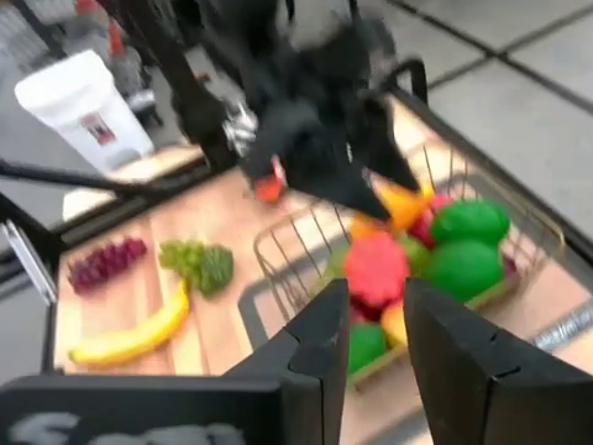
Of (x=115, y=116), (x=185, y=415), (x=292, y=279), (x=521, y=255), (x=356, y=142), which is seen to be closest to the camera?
(x=185, y=415)

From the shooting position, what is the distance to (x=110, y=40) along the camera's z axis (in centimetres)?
263.8

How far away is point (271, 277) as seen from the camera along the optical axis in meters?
0.601

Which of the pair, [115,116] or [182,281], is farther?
[115,116]

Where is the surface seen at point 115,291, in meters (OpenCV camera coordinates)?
(-0.299, 0.115, 0.695)

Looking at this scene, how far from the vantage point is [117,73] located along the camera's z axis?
8.749ft

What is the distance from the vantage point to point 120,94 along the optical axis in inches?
95.67

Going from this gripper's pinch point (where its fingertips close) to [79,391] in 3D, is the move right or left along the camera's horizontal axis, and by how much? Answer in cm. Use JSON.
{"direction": "left", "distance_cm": 4.1}

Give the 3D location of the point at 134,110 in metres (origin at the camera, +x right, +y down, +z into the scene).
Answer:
(-1.034, -0.718, 2.672)

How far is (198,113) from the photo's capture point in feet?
2.305

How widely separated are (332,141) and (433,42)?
2563 millimetres

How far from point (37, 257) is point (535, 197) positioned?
2.695ft

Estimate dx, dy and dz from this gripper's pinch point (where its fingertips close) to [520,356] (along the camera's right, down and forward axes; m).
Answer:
(0.014, 0.002, -0.048)

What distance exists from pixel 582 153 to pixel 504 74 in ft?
2.271

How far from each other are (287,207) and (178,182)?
0.241 meters

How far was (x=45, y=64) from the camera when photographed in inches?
95.12

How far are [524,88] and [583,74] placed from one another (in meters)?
0.285

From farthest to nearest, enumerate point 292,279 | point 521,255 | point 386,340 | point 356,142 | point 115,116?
point 115,116 → point 292,279 → point 521,255 → point 386,340 → point 356,142

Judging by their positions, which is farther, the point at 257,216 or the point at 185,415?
the point at 257,216

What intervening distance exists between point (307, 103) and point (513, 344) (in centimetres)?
25.0

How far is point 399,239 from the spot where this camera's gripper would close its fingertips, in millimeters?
394

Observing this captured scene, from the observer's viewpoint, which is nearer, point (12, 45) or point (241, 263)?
point (241, 263)

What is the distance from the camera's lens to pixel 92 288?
711 mm

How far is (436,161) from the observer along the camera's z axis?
0.646m

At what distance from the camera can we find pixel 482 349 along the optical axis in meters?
0.063

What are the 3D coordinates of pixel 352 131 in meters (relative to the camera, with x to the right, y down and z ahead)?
(0.049, -0.077, 0.337)

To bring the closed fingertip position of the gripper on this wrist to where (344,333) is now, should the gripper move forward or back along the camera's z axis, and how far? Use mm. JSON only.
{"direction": "back", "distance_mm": 26}
